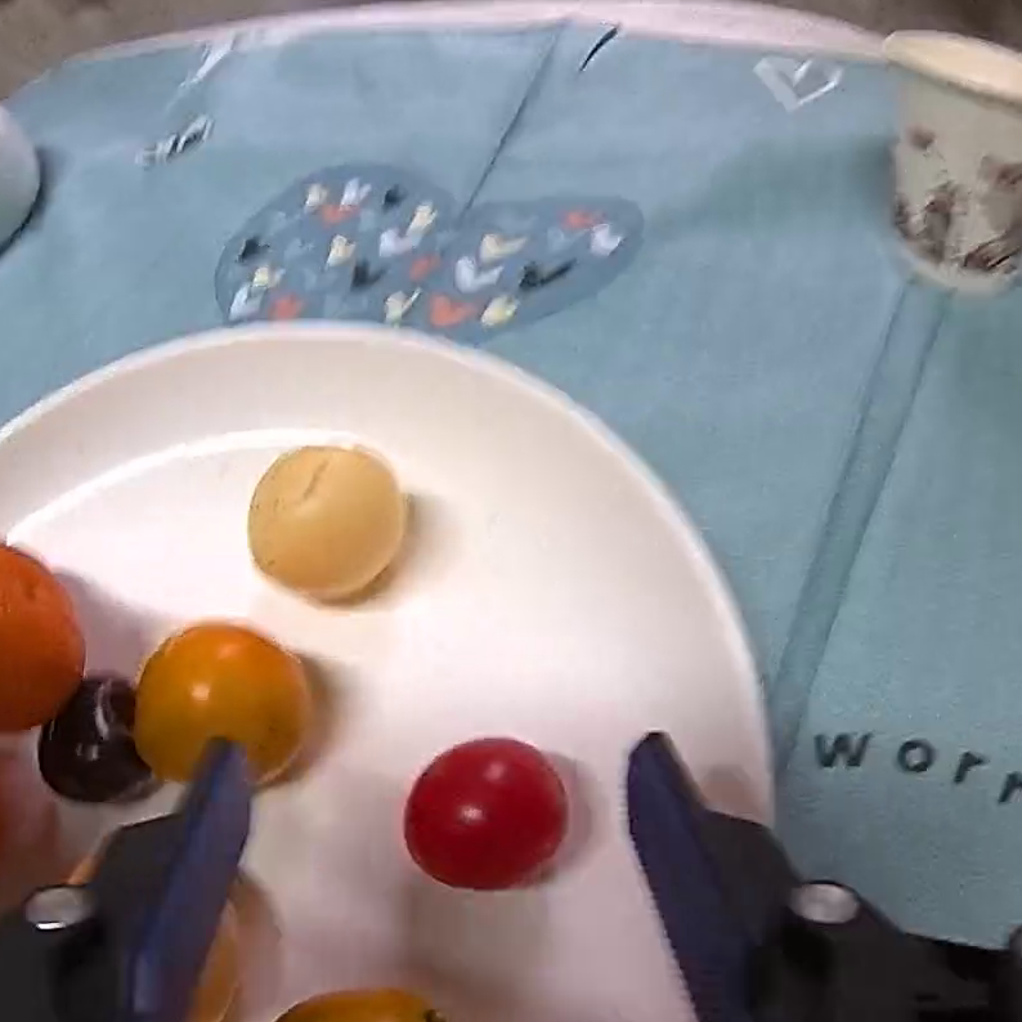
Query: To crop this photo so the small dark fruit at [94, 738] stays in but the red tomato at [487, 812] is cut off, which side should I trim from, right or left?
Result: right
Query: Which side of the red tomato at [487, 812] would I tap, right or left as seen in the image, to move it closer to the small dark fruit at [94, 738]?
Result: right
